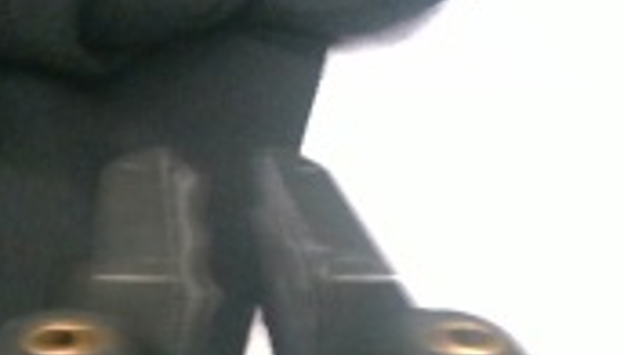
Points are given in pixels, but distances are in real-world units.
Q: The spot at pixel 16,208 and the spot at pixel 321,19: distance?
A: 8.1 cm
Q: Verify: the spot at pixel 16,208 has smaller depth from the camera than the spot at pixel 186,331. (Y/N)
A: N
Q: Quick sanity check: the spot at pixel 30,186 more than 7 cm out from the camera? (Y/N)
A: Y
